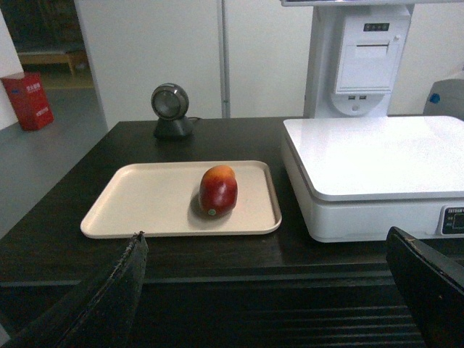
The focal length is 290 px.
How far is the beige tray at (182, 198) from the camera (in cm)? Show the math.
Real span ≈ 30.4 cm
Edges: (95, 201), (275, 196)
Span in the image = √((275 − 95)² + (201 − 196)²) = 180 px
Distance = focal length × real span / span in the image = 290 × 30.4 / 180 = 49.0 cm
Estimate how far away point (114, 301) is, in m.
0.079
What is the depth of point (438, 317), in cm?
7.7
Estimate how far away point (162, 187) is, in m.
0.545
